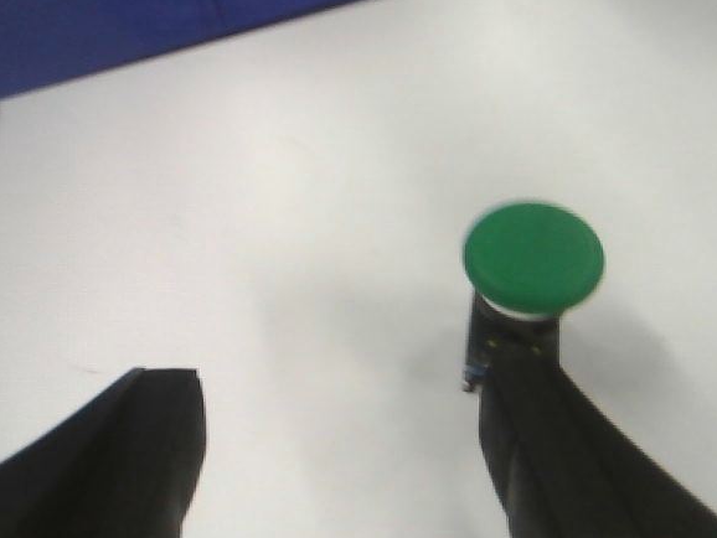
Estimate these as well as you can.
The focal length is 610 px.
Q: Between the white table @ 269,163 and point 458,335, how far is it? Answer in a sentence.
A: A straight line from point 458,335 to the white table @ 269,163 would be 13.4 cm long.
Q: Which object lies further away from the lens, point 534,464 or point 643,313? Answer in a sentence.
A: Checking point 534,464 against point 643,313, the farther from the camera turns out to be point 643,313.
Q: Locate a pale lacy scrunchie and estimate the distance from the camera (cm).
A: This image doesn't seem to have a pale lacy scrunchie in it.
